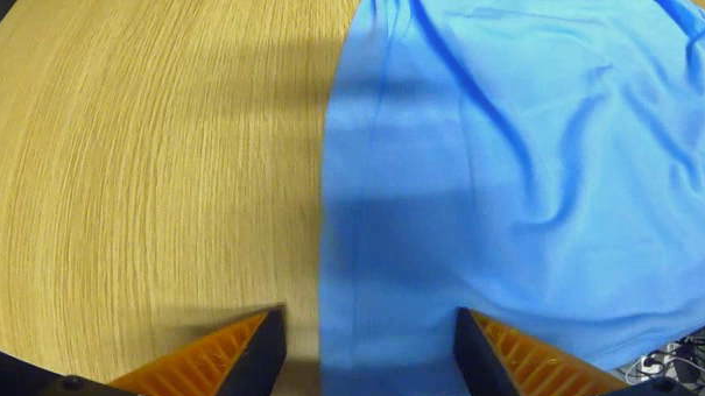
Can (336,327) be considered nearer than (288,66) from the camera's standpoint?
Yes

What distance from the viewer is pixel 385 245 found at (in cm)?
16.0

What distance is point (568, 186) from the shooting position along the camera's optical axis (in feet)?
0.524

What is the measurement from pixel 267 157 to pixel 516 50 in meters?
0.157

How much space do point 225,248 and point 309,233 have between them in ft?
0.131

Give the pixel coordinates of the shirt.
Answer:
(545, 124)

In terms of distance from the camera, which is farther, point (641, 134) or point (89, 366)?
point (641, 134)

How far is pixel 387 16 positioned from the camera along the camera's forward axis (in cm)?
20.0

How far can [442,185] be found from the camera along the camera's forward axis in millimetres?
166

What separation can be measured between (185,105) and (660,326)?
0.293 metres

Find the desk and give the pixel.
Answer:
(138, 124)

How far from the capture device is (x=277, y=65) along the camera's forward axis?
0.639ft

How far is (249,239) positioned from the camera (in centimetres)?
16.4

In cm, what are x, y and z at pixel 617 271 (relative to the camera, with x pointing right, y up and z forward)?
(12.7, -4.5, 14.5)

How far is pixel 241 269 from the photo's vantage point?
0.160 m

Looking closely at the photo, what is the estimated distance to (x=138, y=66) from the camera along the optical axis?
0.201m

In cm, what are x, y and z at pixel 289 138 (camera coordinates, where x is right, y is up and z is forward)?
(-3.1, 3.3, 18.0)

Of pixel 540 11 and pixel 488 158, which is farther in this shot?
pixel 540 11

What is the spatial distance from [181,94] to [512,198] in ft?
0.617
